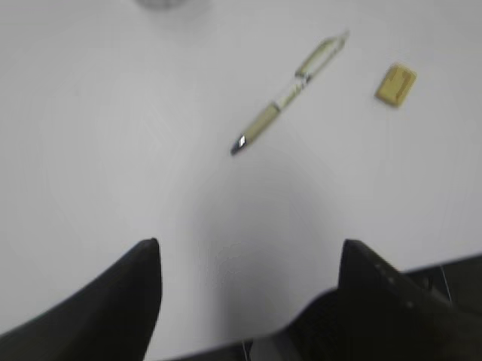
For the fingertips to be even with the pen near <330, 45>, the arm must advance 0.221 m.
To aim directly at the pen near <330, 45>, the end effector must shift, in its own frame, up.
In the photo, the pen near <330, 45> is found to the right of the gripper.
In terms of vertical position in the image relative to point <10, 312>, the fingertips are further up.
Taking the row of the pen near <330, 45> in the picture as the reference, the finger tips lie below it.
